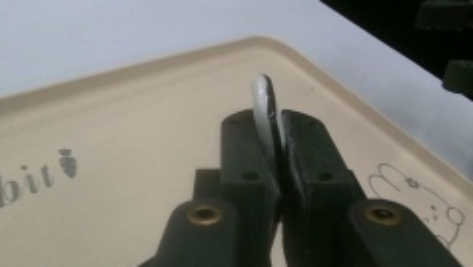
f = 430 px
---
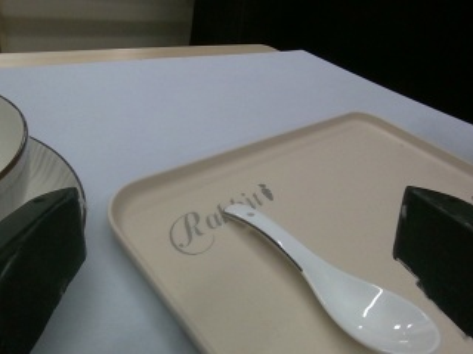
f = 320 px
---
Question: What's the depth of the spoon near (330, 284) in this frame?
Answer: Roughly 19.3 centimeters.

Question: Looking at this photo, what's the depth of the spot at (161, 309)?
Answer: It's 16.3 centimeters away.

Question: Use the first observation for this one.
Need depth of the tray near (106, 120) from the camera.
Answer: 25.7 centimeters, roughly.

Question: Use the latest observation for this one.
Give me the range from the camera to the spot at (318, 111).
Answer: I'd say 43.4 centimeters.

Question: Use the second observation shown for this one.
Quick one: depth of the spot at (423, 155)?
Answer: 39.8 centimeters, roughly.

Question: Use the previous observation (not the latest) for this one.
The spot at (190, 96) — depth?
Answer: Close to 30.7 centimeters.

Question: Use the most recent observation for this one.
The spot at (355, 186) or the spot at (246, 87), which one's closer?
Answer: The spot at (355, 186) is closer to the camera.

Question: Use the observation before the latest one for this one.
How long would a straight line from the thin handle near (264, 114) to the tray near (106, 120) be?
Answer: 17.7 centimeters

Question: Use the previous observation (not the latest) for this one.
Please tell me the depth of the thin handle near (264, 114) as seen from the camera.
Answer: The thin handle near (264, 114) sits about 10.0 centimeters away.

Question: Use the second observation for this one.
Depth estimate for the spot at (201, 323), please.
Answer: That's 16.0 centimeters.

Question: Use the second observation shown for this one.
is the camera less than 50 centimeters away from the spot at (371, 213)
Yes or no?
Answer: yes

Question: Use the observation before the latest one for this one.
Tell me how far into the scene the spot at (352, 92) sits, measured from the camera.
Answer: Close to 38.7 centimeters.

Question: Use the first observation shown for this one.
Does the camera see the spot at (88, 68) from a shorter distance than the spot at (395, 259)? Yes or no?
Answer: no

